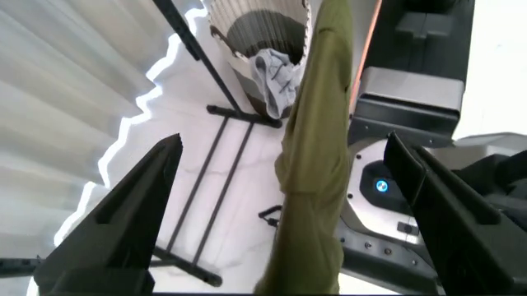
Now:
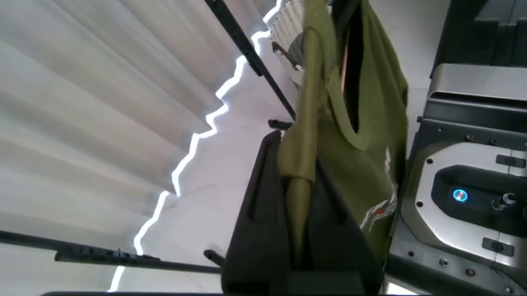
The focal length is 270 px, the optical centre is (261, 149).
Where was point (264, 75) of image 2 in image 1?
[202, 59]
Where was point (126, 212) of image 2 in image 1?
[43, 209]
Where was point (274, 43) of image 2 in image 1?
[213, 27]
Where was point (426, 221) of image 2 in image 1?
[355, 211]
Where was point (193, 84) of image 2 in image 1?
[120, 63]
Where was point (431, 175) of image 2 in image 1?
[359, 169]
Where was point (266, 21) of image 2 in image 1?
[202, 0]
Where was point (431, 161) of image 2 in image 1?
[360, 156]
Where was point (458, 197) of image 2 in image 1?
[380, 188]
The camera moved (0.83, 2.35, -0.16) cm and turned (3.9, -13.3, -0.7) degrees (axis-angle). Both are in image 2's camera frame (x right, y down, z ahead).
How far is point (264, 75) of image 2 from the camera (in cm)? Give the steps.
In image 1: (202, 59)
Lens distortion: small
Corrected for the turn = (202, 59) rotated by (-3.9, 13.3, 0.7) degrees = (267, 81)
Shift in y = 81 - 75 = 6 px, too small to triangulate
Estimated depth ~ 97.9 cm
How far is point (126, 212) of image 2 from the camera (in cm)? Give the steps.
In image 1: (43, 209)
Lens distortion: small
Corrected for the turn = (43, 209) rotated by (-3.9, 13.3, 0.7) degrees = (128, 217)
Shift in y = 217 - 212 = 5 px, too small to triangulate
Estimated depth ~ 138.3 cm
